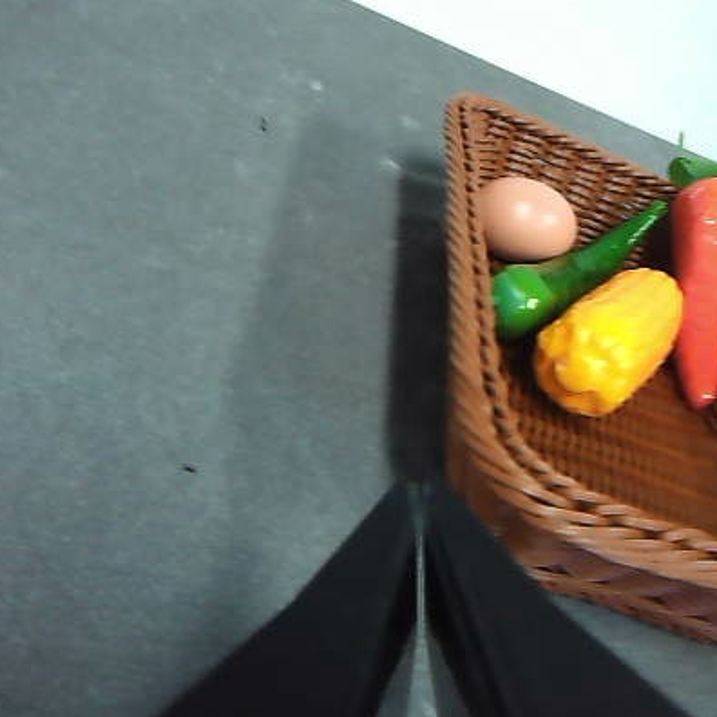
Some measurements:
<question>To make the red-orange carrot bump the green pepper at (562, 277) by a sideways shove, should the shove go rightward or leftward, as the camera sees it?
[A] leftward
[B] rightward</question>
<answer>A</answer>
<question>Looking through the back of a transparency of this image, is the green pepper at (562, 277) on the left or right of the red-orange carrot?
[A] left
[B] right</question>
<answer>B</answer>
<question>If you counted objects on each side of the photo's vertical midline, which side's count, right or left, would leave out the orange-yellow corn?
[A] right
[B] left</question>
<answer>B</answer>
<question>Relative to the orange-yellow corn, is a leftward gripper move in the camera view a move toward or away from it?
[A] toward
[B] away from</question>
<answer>B</answer>
